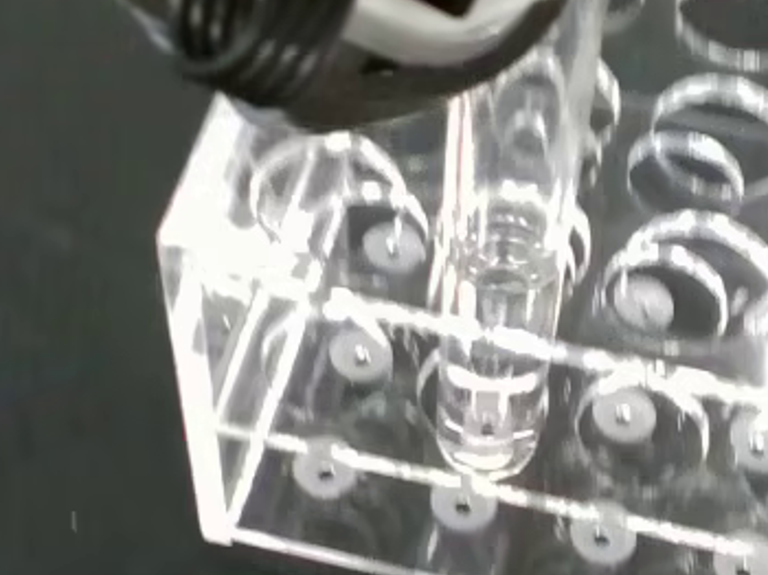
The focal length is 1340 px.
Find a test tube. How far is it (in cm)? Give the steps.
Position in the image: (483, 297)
Edge pixels: (445, 184), (573, 202)
Apparent size = sqrt((573 - 445)^2 + (202 - 184)^2) = 129 px
Actual size: about 1.7 cm
Depth = focal length * actual size / apparent size = 1340 * 1.7 / 129 = 17.7 cm
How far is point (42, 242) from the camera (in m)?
0.255
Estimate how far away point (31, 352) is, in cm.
24.2
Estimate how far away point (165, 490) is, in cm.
22.9
